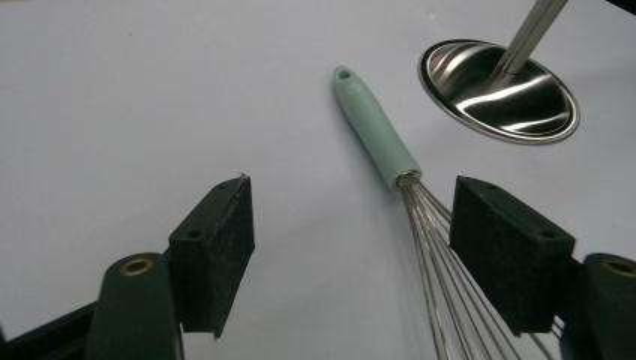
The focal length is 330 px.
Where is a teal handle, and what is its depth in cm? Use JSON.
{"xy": [393, 161], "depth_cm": 19.5}
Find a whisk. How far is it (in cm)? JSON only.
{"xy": [471, 333], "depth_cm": 16.3}
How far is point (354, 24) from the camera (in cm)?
33.8
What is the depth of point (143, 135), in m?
0.217
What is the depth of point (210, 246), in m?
0.069
